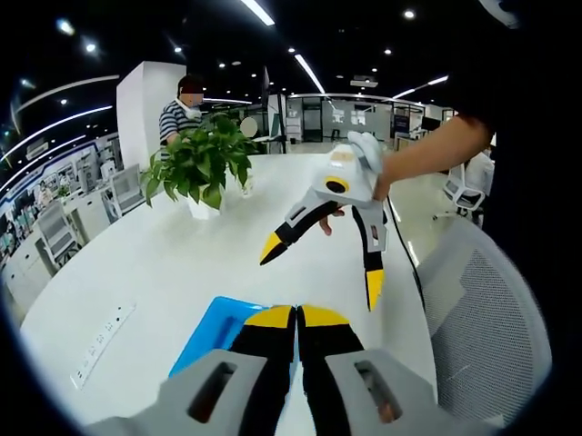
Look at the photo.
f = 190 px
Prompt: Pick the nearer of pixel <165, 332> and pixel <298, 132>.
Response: pixel <165, 332>

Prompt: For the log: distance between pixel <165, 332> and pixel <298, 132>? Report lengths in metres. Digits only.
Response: 6.36

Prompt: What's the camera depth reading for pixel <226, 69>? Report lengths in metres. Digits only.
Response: 3.24

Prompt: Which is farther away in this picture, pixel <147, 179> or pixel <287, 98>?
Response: pixel <287, 98>

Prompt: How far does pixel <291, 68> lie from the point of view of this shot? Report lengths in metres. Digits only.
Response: 3.71

